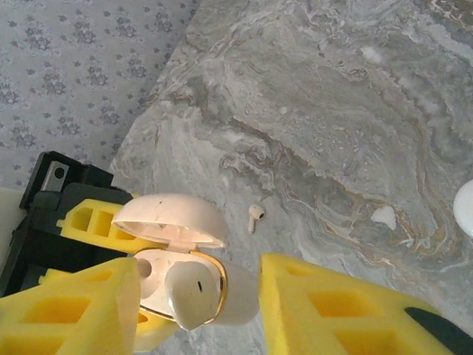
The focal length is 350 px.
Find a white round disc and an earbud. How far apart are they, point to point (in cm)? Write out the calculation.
White round disc: at (468, 206), depth ≈ 24.4 cm
Earbud: at (255, 210), depth ≈ 39.7 cm
Offset across the image ≈ 12.9 cm
Depth offset = 39.7 - 24.4 = 15.3 cm
Straight-line distance = √(offset across the image² + depth offset²) = √(12.9² + 15.3²) = 20.0 cm
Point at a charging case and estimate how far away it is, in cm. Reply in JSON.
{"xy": [180, 221], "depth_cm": 11.9}
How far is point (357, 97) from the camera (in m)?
0.370
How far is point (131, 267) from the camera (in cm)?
8.6
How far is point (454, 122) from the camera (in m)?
0.291
